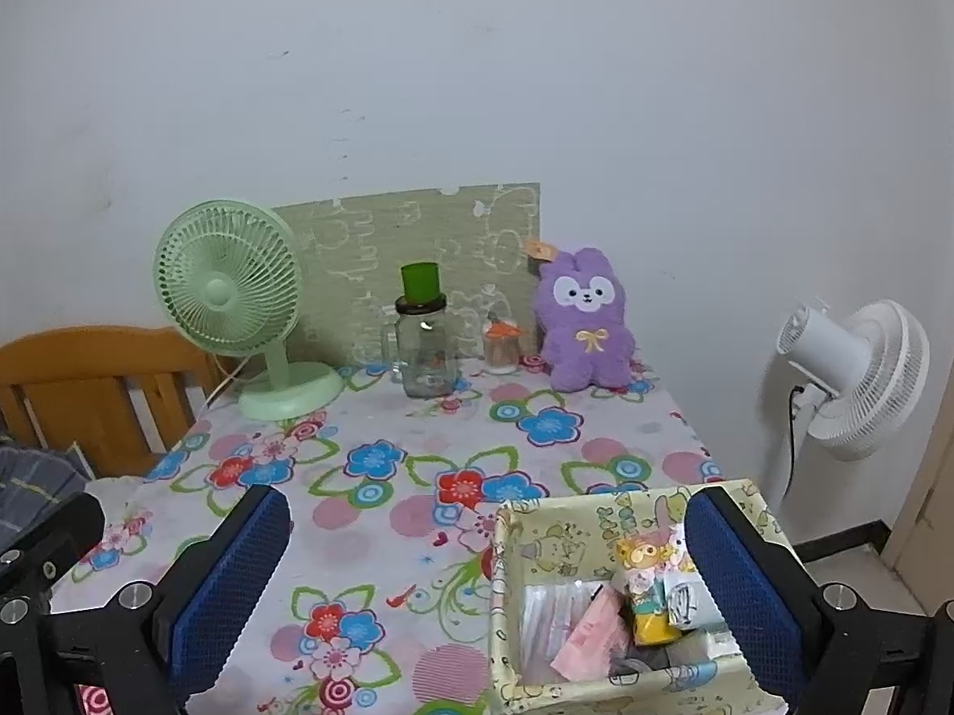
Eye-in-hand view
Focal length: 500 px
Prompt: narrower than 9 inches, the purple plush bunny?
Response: yes

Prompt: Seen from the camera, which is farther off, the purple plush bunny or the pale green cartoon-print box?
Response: Between the purple plush bunny and the pale green cartoon-print box, the greater distance from the camera belongs to the purple plush bunny.

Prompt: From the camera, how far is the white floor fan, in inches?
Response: Measured from the camera, the white floor fan is 24.7 inches away.

